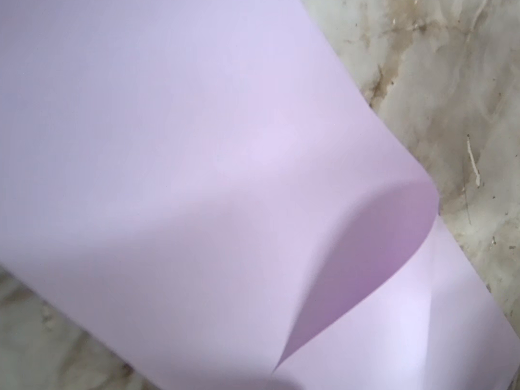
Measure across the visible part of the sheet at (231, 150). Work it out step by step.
Actual size ≈ 9.7 cm
Edge pixels: (75, 321), (328, 46)
Size in pixels = sqrt((328 - 75)^2 + (321 - 46)^2) = 374 px
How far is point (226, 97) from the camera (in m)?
0.084
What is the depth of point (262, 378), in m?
0.092
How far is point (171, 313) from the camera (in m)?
0.081
